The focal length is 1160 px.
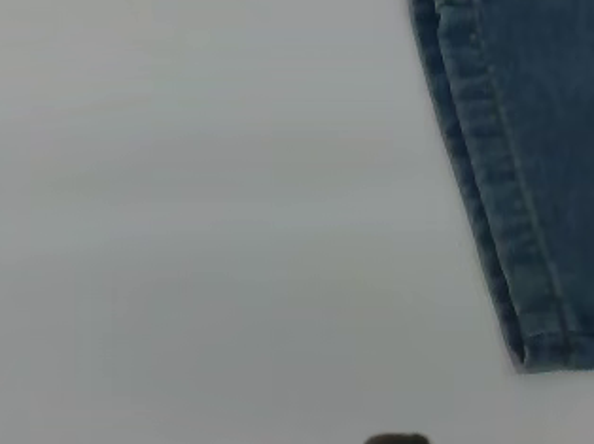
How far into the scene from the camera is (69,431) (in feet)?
1.35

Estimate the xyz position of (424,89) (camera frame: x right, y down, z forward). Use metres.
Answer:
(0.050, -0.052, 0.455)

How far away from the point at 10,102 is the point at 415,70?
16.0 centimetres

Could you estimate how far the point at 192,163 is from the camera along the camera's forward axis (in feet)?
1.46

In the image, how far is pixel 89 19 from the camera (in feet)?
1.54

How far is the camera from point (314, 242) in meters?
0.43

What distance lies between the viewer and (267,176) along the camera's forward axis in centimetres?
44.2

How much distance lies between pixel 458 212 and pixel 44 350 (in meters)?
0.16

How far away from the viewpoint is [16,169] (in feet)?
1.48

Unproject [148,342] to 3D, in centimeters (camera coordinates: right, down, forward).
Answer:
(-5.5, 4.5, 42.4)

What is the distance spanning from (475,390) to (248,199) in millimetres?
111

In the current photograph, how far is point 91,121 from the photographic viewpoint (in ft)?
1.49

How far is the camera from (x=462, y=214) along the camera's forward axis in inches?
17.19

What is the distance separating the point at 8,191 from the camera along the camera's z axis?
44.8 centimetres

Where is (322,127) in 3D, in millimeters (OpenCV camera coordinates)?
(10, -37, 449)

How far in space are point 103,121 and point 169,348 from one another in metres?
0.10

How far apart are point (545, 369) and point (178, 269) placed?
0.14m

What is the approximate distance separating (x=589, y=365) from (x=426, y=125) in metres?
0.11
